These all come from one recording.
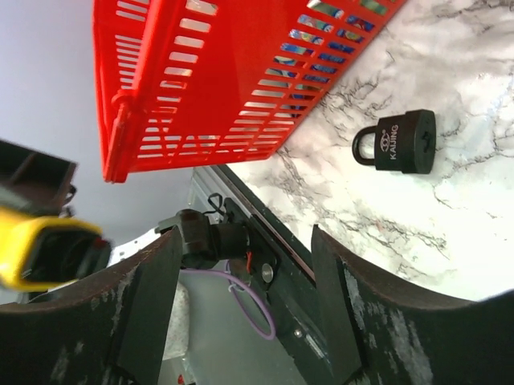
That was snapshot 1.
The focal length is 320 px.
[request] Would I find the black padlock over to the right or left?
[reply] Right.
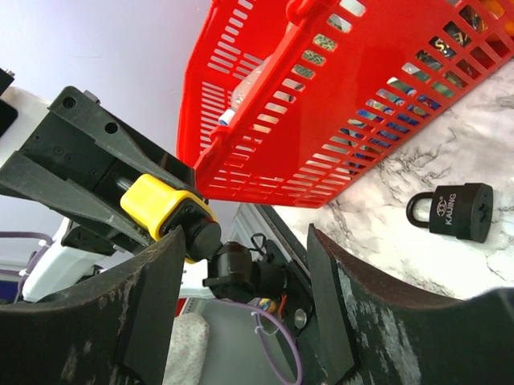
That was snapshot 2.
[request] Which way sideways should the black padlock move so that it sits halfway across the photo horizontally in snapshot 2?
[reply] Left.
